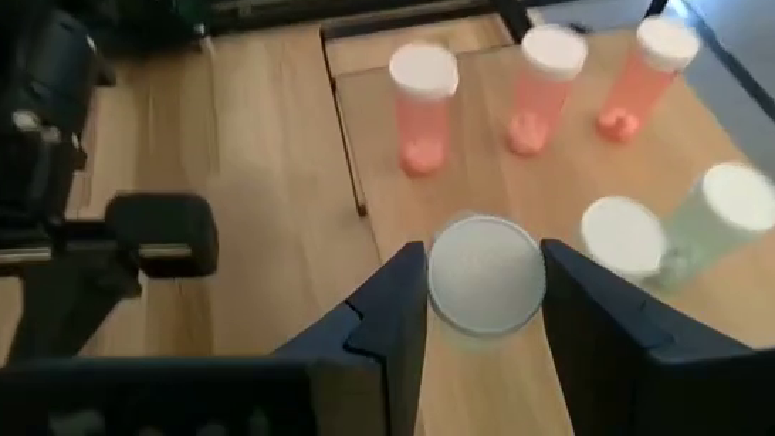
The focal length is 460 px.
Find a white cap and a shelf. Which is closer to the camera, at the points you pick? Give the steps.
White cap: at (486, 277), depth: about 9.7 cm
Shelf: at (463, 188), depth: about 21.8 cm
Comparison: 9.7 < 21.8
Answer: white cap
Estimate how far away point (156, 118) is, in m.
0.409
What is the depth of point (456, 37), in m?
0.489
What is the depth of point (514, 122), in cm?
22.2
